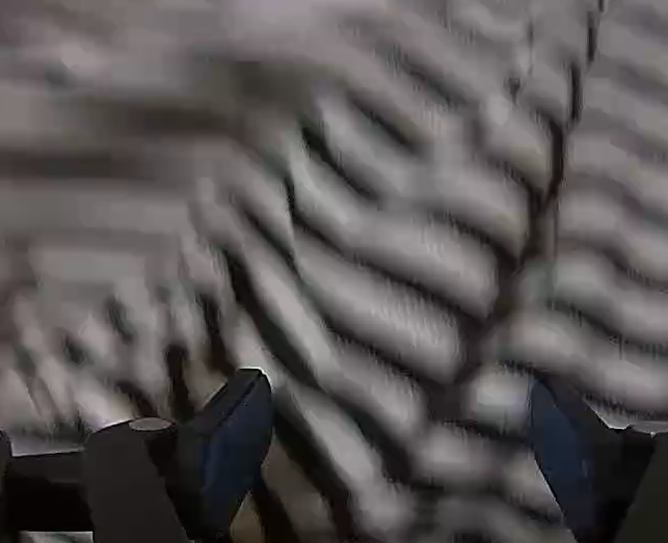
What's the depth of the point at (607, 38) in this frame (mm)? ~204 mm
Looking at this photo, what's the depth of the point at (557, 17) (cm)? ~20.3 cm
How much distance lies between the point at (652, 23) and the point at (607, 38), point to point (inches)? ~0.6 in
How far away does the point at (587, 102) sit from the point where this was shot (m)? ~0.198 m
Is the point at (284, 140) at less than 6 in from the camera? no
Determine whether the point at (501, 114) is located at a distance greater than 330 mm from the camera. no
